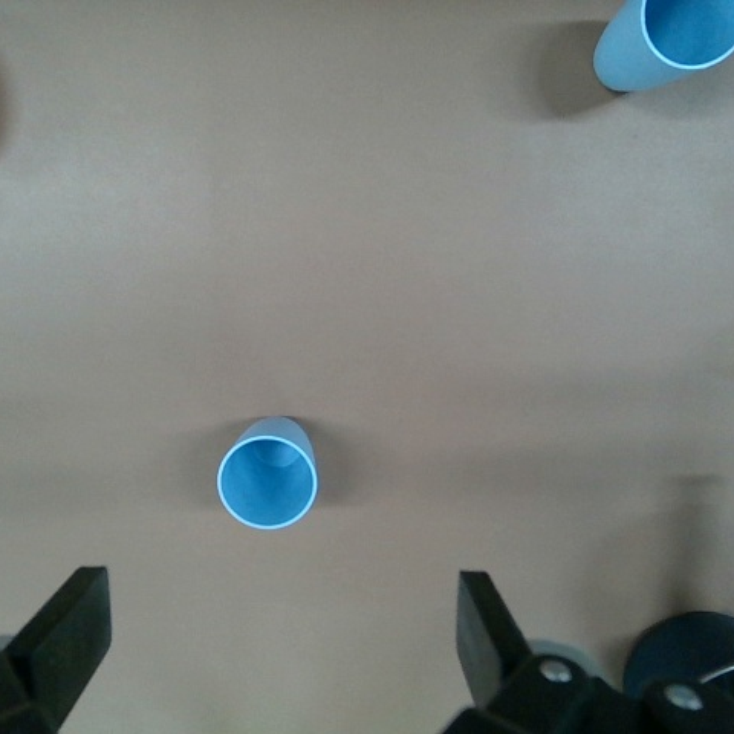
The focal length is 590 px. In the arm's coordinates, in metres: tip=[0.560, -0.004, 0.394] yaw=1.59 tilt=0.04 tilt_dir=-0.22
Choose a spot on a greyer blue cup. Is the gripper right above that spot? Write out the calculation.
Greyer blue cup: at (268, 473)
Spot straight below the gripper: (316, 366)
Offset right in the image ≈ -0.046 m
Offset up in the image ≈ -0.097 m
Image right, in the arm's axes = (cos(yaw), sin(yaw)) = (cos(1.59), sin(1.59)) = (-0.019, 1.000)
Image up, in the arm's axes = (-sin(yaw), cos(yaw)) = (-1.000, -0.019)
Move = offset right · image right + offset up · image up = -0.046 · (-0.019, 1.000) + (-0.097) · (-1.000, -0.019) = (0.098, -0.044) m
New position = tip + move = (0.560, -0.004) + (0.098, -0.044) = (0.658, -0.048) m
Length of the move = √(0.098² + (-0.044)²) = 0.107 m
Lined up (within 0.02 m)? 0.107 ≥ 0.02, so no
